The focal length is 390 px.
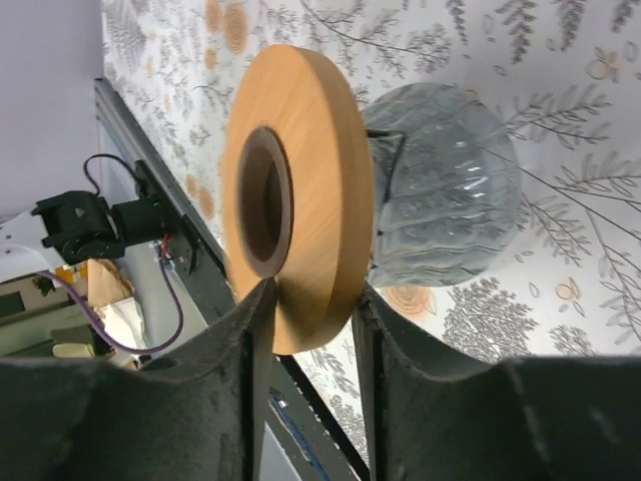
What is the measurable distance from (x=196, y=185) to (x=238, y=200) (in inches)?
12.68

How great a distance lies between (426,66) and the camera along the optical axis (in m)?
0.213

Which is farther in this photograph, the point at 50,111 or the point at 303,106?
the point at 50,111

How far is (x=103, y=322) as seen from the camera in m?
0.889

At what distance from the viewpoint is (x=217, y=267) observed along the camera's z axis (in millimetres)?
491

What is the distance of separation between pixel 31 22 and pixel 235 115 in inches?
24.37

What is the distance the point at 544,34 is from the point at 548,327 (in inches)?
5.46

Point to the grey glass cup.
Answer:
(441, 191)

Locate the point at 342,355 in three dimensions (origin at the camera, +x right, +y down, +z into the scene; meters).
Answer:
(0.020, 0.099, 0.341)

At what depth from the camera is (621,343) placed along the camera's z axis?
177 millimetres

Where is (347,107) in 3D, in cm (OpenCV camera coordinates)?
(0.8, -3.9, 11.5)

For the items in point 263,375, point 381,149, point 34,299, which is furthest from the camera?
point 34,299

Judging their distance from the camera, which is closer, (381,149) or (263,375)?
(263,375)

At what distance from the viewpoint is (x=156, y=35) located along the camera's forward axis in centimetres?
45.5

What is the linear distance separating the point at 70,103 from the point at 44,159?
125mm

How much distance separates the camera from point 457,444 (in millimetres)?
52

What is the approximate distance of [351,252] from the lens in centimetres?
11.5

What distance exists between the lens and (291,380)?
0.421 metres
